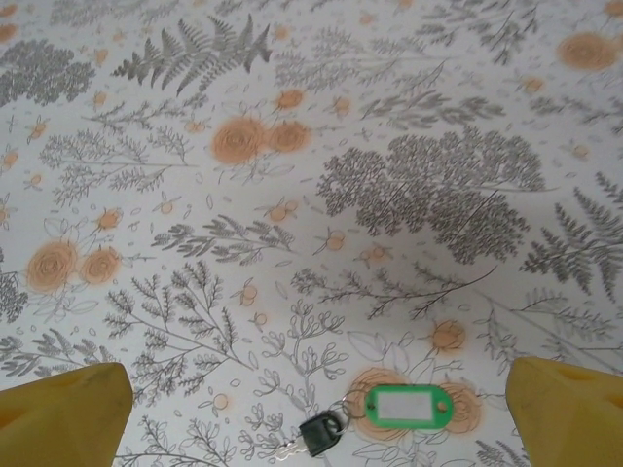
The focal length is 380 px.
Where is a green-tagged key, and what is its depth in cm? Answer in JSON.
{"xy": [407, 406], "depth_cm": 21.6}
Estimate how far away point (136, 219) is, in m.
0.295
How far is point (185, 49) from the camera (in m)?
0.363
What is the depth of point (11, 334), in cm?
27.1
